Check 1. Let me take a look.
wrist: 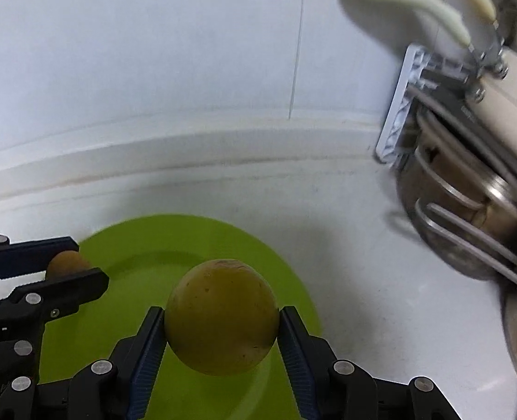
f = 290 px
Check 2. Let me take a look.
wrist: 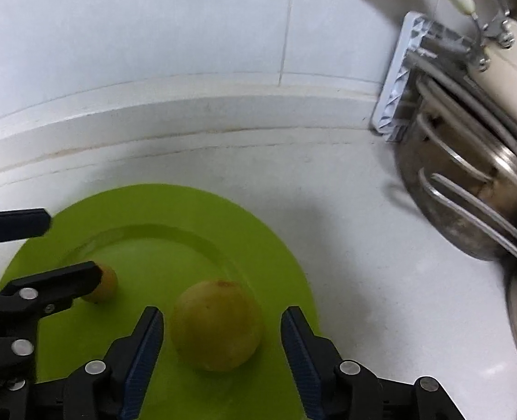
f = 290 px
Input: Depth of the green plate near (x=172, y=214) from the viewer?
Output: Approximately 8.0 inches.
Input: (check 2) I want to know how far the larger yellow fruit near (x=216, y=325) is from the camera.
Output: Somewhere near 4.9 inches.
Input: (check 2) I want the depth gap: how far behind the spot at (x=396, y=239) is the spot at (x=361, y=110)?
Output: Just about 3.5 inches.
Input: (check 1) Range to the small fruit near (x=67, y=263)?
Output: It's 5.1 inches away.
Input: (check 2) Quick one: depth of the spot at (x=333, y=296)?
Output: I'd say 7.6 inches.
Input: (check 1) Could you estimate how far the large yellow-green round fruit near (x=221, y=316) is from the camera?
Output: Its depth is about 3.7 inches.
